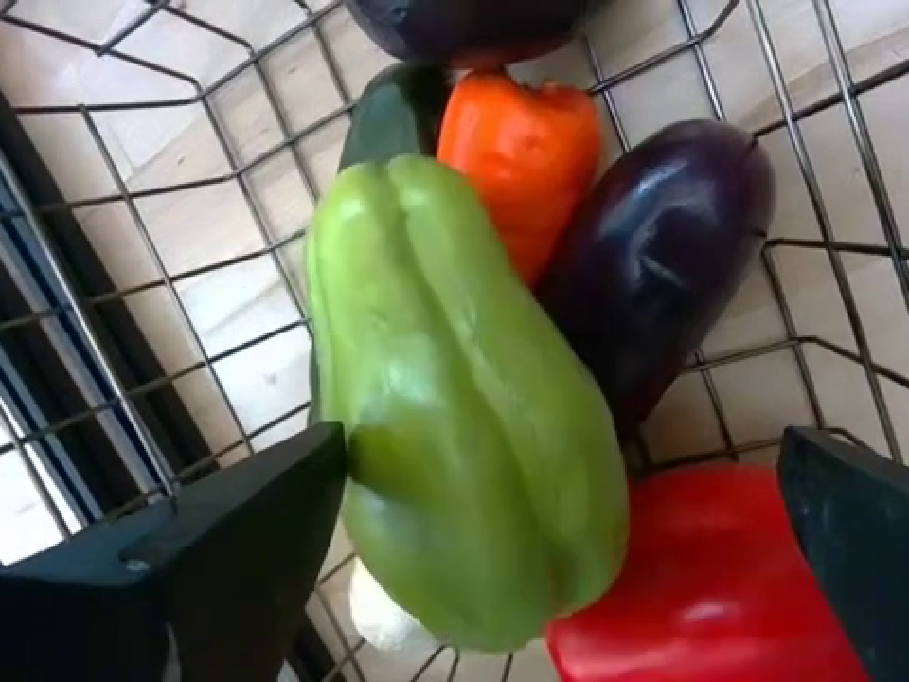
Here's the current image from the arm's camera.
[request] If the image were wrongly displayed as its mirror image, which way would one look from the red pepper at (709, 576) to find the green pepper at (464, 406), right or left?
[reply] Right
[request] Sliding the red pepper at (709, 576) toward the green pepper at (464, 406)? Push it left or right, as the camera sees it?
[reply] Left
